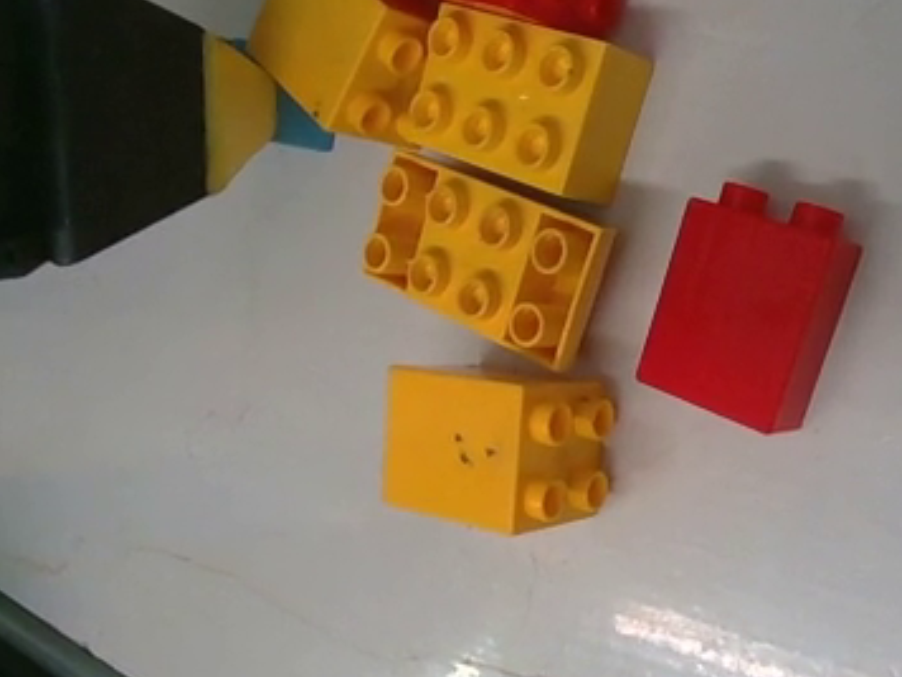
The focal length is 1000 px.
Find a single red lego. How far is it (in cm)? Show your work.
Position in the image: (751, 313)
Opposite edges: (713, 411), (778, 216)
Apparent size = √((778 − 713)² + (411 − 216)²) = 206 px
Actual size ≈ 3.8 cm
Distance from the camera = focal length × actual size / apparent size = 1000 × 3.8 / 206 = 18.4 cm
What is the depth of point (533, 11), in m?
0.200
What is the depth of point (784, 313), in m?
0.184
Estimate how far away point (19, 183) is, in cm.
20.1
